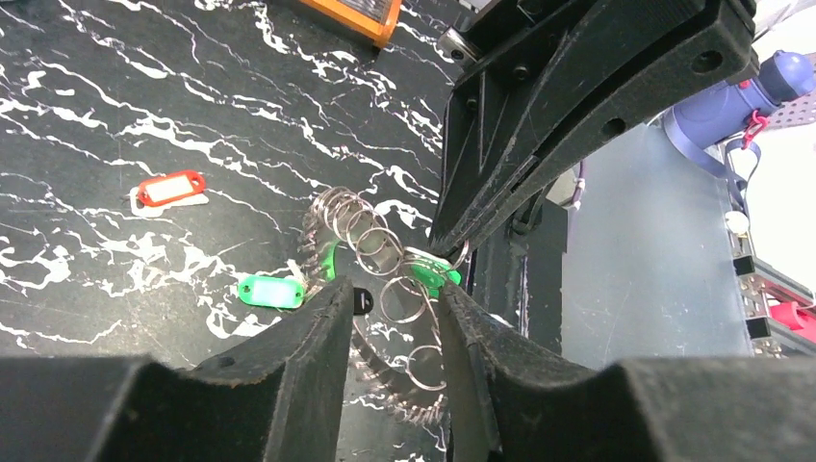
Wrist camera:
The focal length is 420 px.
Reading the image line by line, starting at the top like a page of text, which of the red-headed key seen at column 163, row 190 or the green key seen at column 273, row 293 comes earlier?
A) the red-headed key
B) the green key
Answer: A
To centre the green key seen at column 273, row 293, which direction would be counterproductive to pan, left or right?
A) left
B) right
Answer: B
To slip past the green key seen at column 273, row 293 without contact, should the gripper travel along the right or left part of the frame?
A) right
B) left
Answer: A
